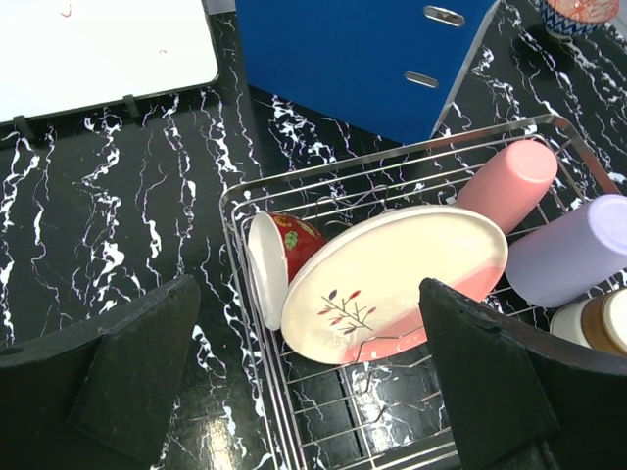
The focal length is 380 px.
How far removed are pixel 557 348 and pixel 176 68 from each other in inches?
22.82

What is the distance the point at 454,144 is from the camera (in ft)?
1.800

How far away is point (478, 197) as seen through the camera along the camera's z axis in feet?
1.400

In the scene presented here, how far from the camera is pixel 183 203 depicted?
19.68 inches

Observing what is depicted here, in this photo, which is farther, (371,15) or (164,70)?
(164,70)

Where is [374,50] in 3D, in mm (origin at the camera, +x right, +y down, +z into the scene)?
(69, -216, 435)

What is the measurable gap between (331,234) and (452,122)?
0.260 m

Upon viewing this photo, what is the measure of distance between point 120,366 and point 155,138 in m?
0.518

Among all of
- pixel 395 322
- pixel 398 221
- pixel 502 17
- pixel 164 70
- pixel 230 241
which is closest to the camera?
pixel 398 221

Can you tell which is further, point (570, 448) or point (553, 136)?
point (553, 136)

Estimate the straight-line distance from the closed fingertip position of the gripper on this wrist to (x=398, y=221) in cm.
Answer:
14.4

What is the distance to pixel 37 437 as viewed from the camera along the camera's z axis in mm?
64

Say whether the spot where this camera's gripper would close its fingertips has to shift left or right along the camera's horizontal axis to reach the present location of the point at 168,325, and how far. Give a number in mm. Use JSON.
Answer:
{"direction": "left", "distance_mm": 43}

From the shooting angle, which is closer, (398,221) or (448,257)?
(398,221)

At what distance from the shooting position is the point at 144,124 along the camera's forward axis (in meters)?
0.550

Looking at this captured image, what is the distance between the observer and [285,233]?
1.103 feet

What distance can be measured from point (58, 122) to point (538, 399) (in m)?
0.663

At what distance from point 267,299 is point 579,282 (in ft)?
1.009

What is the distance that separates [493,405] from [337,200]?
0.425m

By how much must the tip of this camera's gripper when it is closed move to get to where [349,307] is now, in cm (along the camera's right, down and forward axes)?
(3.2, 4.2, 18.9)

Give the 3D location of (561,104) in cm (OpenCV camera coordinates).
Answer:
(38.2, -20.8, 58.5)

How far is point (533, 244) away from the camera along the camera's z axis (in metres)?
0.402

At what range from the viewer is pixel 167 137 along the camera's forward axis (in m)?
0.542

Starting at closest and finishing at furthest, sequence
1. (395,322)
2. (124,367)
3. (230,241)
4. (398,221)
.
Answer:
(124,367)
(398,221)
(395,322)
(230,241)

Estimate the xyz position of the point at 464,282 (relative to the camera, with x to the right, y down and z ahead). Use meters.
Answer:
(0.140, 0.041, 0.356)

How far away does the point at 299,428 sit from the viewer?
395 millimetres

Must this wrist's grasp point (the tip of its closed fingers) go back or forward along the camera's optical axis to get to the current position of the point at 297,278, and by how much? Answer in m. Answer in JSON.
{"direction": "forward", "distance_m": 0.137}
